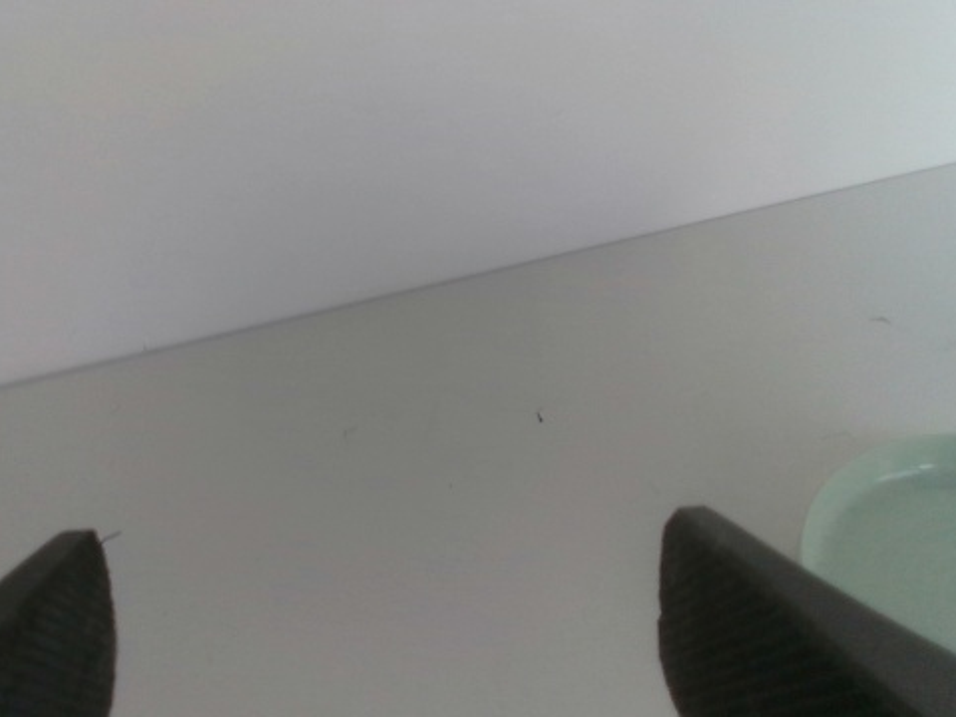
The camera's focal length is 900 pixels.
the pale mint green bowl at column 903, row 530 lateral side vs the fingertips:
Right.
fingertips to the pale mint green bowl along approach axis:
305 millimeters.
